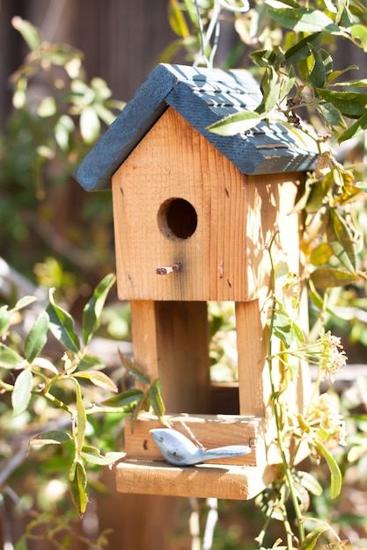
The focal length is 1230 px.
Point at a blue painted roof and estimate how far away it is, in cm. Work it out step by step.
Location: (199, 112)
Edges: (111, 125), (310, 139)
Size in pixels = √((310 − 111)² + (139 − 125)²) = 199 px
True size ≈ 14.8 cm
Depth = focal length × true size ÷ size in pixels = 1230 × 14.8 ÷ 199 = 91.5 cm
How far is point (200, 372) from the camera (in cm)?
107.5
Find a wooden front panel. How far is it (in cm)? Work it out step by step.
Location: (211, 206)
Edges: (167, 111), (190, 299)
Size in pixels = √((190 − 167)² + (299 − 111)²) = 189 px
True size ≈ 14.2 cm
Depth = focal length × true size ÷ size in pixels = 1230 × 14.2 ÷ 189 = 92.4 cm
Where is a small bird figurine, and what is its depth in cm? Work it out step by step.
Location: (189, 450)
Edges: (154, 442), (250, 452)
Size in pixels = √((250 − 154)² + (452 − 442)²) = 97 px
True size ≈ 7.2 cm
Depth = focal length × true size ÷ size in pixels = 1230 × 7.2 ÷ 97 = 91.3 cm
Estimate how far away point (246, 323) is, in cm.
92.8
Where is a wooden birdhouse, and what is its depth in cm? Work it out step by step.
Location: (199, 261)
Edges: (192, 68), (206, 496)
Size in pixels = √((206 − 192)² + (496 − 68)²) = 428 px
True size ≈ 32.5 cm
Depth = focal length × true size ÷ size in pixels = 1230 × 32.5 ÷ 428 = 93.4 cm
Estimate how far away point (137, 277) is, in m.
0.944
